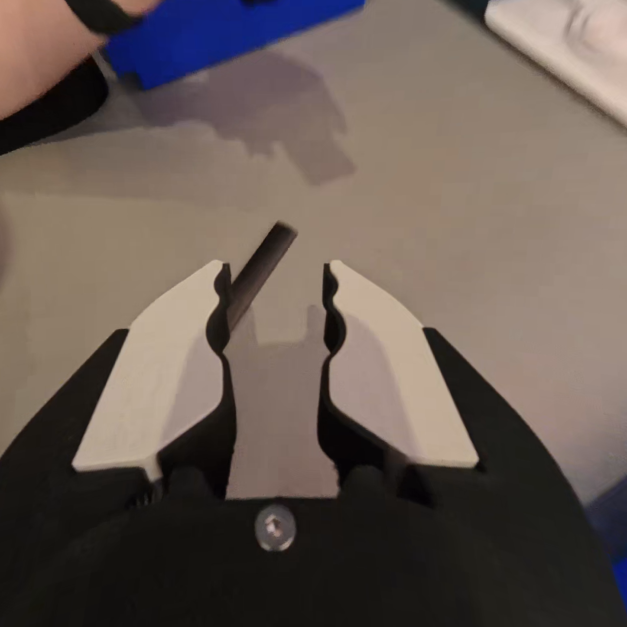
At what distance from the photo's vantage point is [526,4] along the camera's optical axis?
0.388 metres

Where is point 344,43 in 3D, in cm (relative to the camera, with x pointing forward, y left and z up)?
(34.9, -3.0, 28.7)

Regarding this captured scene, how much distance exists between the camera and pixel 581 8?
0.388 meters

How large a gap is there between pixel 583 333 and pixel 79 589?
0.997ft

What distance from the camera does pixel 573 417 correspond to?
242 millimetres

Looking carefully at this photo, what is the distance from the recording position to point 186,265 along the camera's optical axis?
0.251 meters

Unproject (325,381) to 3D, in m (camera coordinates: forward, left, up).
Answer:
(0.081, -0.002, -0.015)

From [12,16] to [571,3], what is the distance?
0.545 meters

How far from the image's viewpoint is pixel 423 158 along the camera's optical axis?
30.4cm

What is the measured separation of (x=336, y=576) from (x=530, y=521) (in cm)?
3.3

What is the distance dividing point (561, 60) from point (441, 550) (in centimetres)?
47.8

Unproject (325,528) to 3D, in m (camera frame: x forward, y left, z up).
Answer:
(0.053, -0.001, -0.030)

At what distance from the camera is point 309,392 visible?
230 millimetres

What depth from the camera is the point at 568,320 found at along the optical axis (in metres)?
0.264

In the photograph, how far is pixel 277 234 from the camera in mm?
260

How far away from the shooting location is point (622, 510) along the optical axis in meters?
0.227
